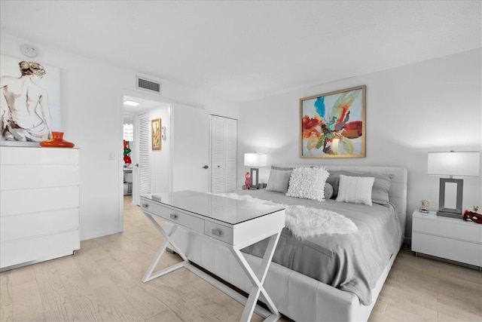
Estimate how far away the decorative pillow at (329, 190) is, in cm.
295.5
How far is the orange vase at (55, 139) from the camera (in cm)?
248.2
